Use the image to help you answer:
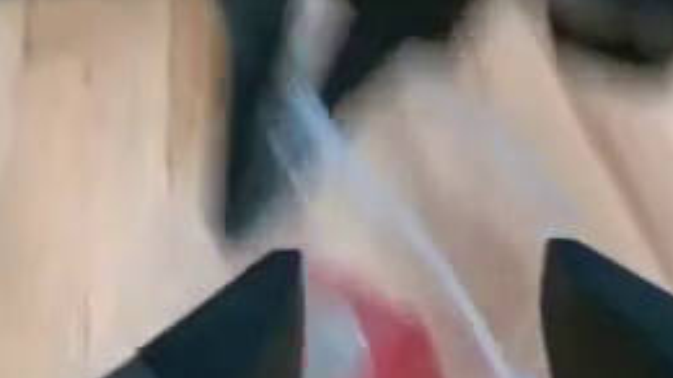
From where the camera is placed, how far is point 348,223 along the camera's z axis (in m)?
0.417

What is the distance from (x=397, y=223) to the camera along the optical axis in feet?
1.362

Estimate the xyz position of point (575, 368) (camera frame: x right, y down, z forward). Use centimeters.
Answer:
(2.6, 1.9, 9.2)

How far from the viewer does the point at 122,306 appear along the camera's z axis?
38.6 cm

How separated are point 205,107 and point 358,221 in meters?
0.126

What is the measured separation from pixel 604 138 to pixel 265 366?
0.408 metres

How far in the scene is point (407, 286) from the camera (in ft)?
1.270

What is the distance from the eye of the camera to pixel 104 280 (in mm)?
398

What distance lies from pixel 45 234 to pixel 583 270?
36.9cm

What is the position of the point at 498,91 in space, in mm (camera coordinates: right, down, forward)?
(95, -57, 486)

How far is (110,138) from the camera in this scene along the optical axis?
1.534 ft

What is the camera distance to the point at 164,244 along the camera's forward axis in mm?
412

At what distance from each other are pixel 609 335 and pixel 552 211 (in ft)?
1.123

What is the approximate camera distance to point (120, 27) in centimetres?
54.4

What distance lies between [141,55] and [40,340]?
210 mm

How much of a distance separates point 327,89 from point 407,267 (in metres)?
0.222

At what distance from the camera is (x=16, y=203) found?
436 millimetres

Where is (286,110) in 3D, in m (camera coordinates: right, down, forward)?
(-0.011, -0.017, 0.180)
